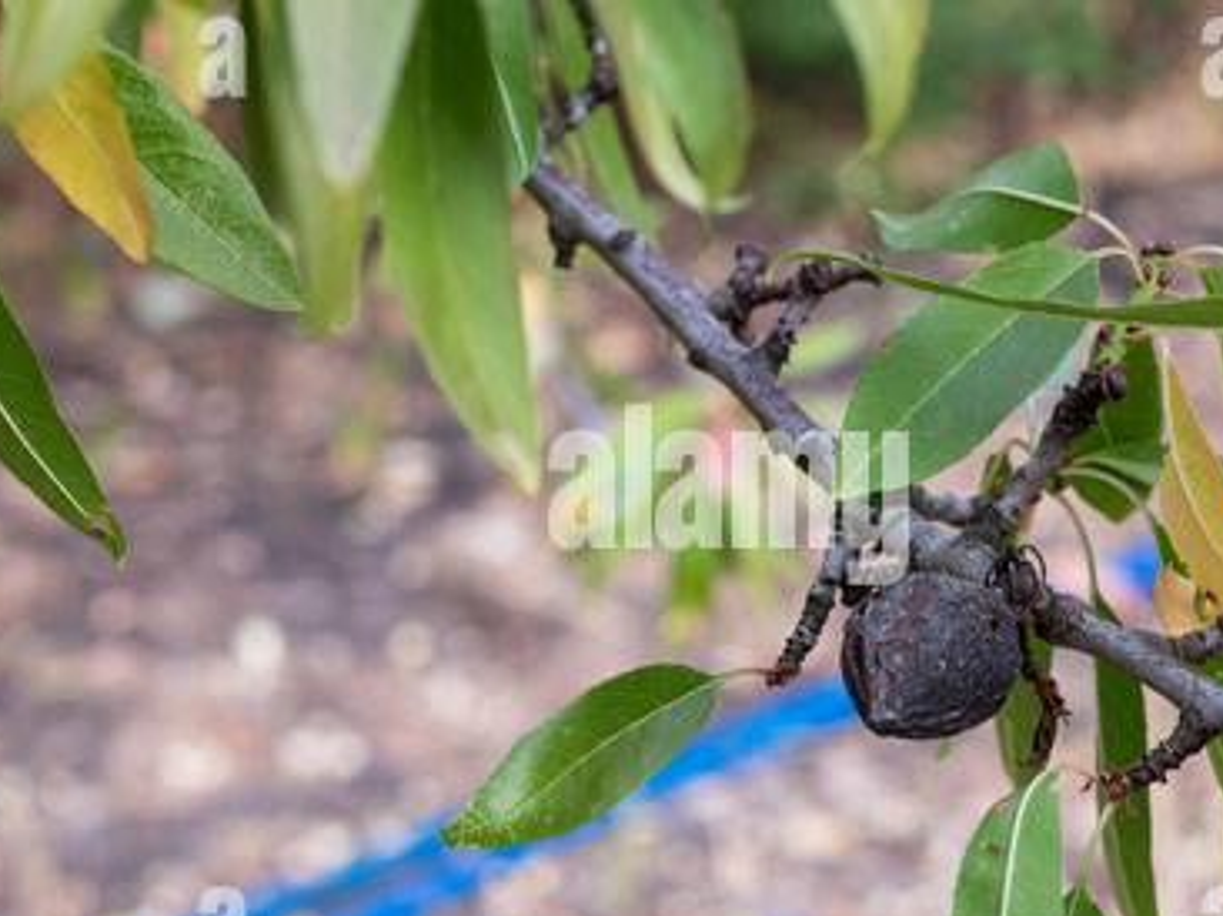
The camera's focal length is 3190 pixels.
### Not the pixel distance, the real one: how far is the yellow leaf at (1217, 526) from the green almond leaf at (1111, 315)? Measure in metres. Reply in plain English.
~0.058 meters

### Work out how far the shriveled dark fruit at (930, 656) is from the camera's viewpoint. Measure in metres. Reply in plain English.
The depth is 0.519 meters.

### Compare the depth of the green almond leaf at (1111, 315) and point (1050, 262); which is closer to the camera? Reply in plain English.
The green almond leaf at (1111, 315), I think.

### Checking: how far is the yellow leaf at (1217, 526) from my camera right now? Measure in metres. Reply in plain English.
I'd say 0.512 meters.

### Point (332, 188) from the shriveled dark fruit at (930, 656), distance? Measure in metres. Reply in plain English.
My estimate is 0.177 meters.

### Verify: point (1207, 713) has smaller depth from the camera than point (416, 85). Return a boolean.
false

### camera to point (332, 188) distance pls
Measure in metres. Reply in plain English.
Roughly 0.373 meters.

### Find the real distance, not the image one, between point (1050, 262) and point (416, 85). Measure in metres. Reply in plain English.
I'd say 0.148 meters.

